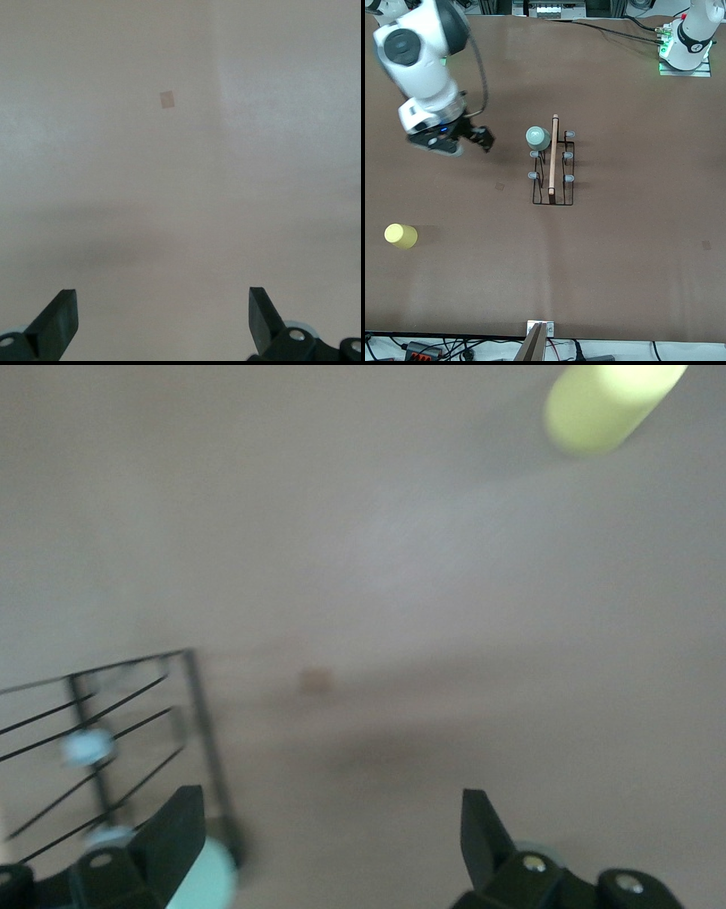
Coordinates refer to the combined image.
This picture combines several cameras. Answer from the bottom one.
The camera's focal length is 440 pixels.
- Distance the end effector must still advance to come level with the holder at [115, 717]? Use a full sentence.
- Along where the gripper points, the separation between its tips and the holder at [115, 717] is 27.8 centimeters.
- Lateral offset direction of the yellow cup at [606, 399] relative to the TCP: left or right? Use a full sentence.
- Measured against the claw, the yellow cup at [606, 399] lies right.
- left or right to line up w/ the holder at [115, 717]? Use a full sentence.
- With respect to the fingers, the holder at [115, 717] is located on the left.
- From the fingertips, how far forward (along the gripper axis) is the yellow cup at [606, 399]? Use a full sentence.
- The forward distance from the fingertips along the gripper's pointing direction to the yellow cup at [606, 399] is 17.7 centimeters.
